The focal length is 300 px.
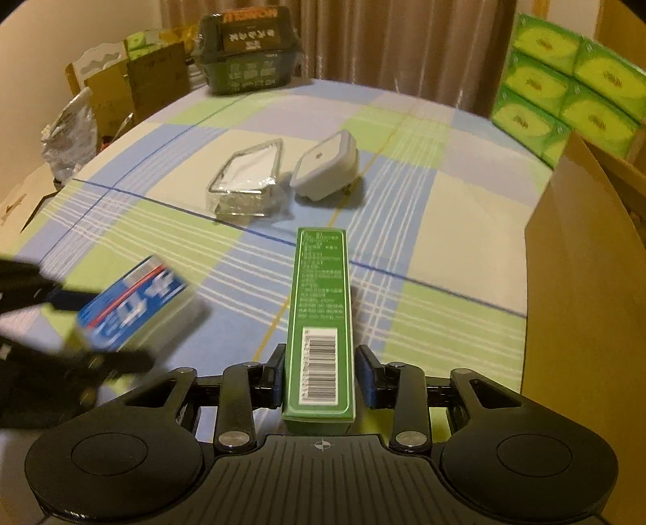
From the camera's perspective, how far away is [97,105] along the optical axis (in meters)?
0.786

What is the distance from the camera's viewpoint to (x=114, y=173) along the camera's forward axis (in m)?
0.327

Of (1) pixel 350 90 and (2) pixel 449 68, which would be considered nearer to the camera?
(1) pixel 350 90

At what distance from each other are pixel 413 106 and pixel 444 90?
0.907 metres

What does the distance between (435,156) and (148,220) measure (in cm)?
34.6

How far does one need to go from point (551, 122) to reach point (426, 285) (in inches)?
15.70

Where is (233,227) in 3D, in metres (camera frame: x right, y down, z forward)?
(-0.078, -0.046, 0.260)

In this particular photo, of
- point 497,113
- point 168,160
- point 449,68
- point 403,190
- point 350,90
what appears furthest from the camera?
point 449,68

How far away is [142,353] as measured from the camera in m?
0.154

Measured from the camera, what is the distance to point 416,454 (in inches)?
2.13

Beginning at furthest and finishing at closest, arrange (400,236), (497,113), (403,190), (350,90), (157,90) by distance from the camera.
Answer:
(157,90), (350,90), (497,113), (403,190), (400,236)

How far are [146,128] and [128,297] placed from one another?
40.8 cm

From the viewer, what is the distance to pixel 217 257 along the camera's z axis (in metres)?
0.238

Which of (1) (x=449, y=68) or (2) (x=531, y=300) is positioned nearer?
(2) (x=531, y=300)

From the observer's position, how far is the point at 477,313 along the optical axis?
0.208 m

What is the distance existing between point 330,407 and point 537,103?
0.543 meters

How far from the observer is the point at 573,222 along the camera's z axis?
0.508 ft

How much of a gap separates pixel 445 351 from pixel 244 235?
18.6 centimetres

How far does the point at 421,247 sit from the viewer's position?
0.248 meters

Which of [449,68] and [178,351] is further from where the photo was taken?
[449,68]

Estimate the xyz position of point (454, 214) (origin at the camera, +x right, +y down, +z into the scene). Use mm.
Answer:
(133, -65, 277)

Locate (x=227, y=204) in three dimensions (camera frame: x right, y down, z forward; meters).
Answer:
(-0.083, -0.066, 0.253)

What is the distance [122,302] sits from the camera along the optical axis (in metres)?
0.158
